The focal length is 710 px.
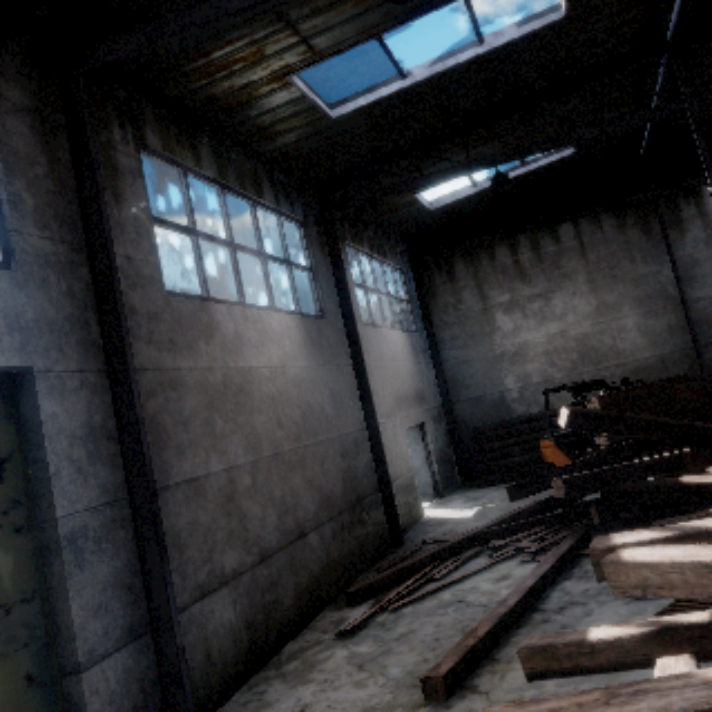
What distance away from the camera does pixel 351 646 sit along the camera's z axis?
370 inches

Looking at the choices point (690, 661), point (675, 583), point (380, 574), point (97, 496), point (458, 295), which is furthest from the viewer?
point (458, 295)

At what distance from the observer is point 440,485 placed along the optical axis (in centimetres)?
2031

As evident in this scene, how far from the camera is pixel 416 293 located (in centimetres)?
2315

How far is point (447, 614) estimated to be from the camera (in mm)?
9608

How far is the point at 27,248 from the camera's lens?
7192mm

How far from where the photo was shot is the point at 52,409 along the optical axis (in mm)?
7060

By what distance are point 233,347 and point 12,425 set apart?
13.3 feet

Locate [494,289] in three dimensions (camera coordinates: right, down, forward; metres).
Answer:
(4.53, -2.21, 22.58)

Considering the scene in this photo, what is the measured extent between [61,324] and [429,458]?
14.3 meters

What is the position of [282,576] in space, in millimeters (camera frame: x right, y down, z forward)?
(-971, 3059, 10487)

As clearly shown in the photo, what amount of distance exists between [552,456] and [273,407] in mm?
8388

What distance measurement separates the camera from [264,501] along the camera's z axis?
34.4 ft

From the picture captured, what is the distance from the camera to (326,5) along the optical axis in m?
9.32

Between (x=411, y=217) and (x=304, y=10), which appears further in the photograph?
(x=411, y=217)

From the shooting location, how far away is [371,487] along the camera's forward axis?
14826 millimetres

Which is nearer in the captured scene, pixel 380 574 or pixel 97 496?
pixel 97 496

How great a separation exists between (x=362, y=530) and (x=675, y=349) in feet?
40.4

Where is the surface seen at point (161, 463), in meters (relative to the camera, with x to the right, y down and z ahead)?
(-2.13, 1.17, 8.45)

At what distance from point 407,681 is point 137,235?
596 cm

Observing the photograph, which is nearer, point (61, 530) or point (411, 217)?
point (61, 530)

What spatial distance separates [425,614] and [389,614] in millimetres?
661

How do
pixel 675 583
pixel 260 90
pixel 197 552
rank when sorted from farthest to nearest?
pixel 260 90 → pixel 197 552 → pixel 675 583
